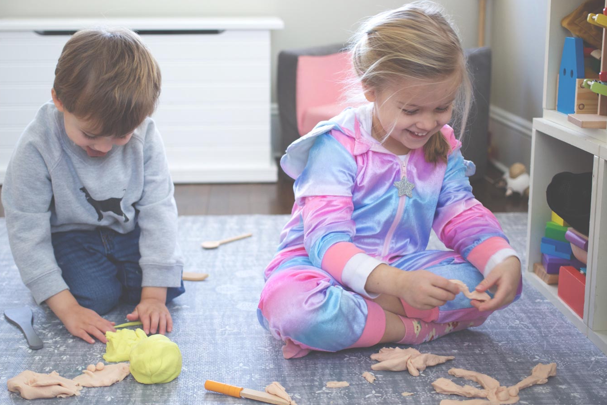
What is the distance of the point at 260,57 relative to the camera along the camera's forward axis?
2.21 meters

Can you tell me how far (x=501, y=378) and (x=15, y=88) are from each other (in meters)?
1.73

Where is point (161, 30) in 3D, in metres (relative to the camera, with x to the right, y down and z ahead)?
(-0.44, -0.53, 2.23)

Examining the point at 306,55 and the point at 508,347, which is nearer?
the point at 508,347

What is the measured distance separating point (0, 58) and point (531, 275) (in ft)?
5.35

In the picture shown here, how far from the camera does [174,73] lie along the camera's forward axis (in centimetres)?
220

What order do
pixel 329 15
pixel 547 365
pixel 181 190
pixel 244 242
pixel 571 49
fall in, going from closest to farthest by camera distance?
1. pixel 547 365
2. pixel 571 49
3. pixel 244 242
4. pixel 181 190
5. pixel 329 15

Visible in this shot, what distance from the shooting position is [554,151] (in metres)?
1.31

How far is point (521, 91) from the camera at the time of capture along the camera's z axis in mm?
2258

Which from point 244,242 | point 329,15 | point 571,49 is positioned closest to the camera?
point 571,49

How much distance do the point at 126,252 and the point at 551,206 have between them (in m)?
0.74

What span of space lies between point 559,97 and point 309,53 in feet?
3.57

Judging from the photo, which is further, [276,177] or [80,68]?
[276,177]

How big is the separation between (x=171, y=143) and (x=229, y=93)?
9.4 inches

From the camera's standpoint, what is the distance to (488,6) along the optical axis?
2.56m

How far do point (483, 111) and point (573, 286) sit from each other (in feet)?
3.31

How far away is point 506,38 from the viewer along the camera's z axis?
242cm

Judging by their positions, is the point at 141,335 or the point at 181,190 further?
the point at 181,190

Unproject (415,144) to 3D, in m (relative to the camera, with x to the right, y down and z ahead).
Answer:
(0.16, -0.08, 1.06)

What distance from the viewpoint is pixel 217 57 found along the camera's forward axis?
220cm

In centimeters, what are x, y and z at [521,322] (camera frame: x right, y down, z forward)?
(35, 19, 119)

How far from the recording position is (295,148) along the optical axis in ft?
3.64

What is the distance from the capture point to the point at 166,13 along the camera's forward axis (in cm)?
249
